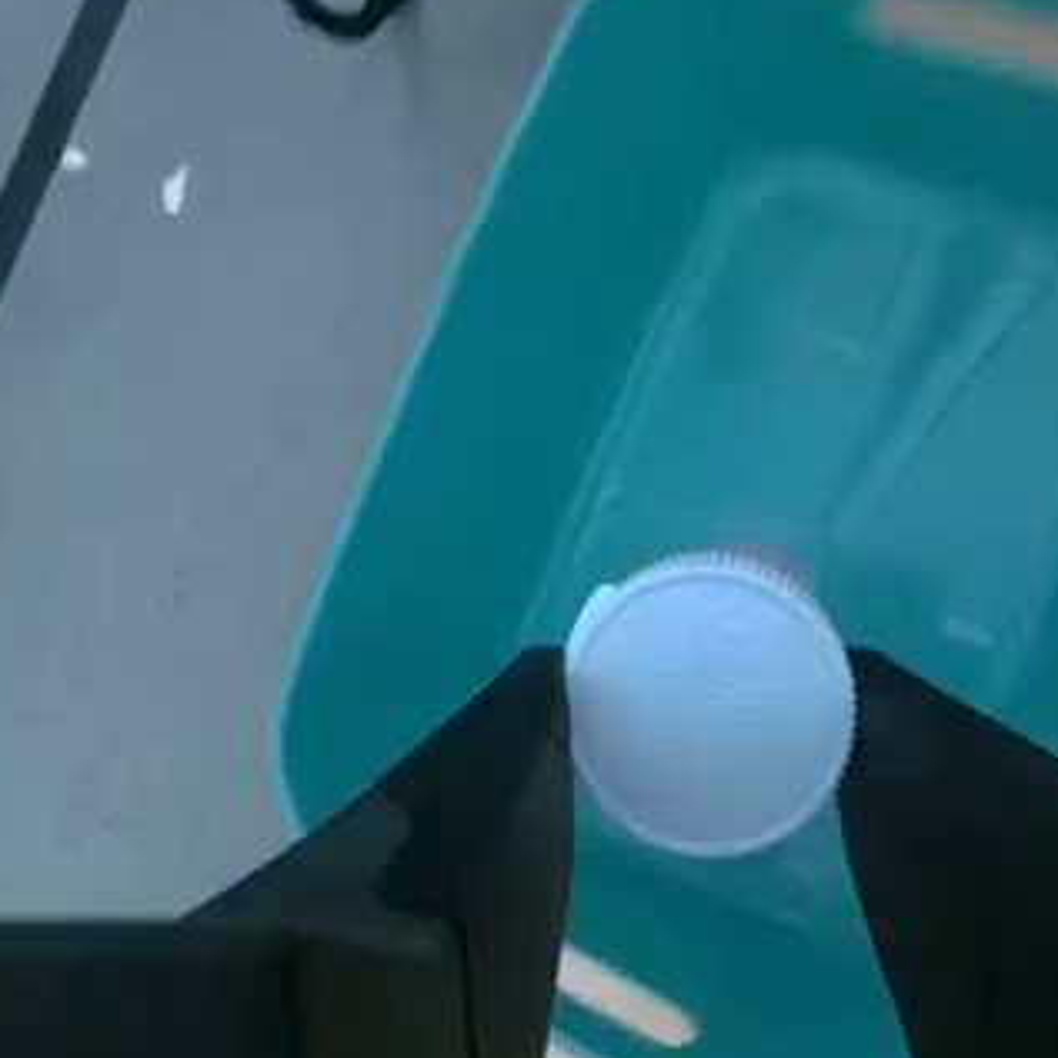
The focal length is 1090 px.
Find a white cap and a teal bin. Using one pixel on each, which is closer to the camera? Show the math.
White cap: pixel (709, 665), depth ≈ 9.9 cm
Teal bin: pixel (922, 208), depth ≈ 24.9 cm
Depths: 9.9 < 24.9
Closer to the camera: white cap
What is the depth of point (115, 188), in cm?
137.6
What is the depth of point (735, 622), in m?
0.10
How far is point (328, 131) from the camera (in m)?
1.30
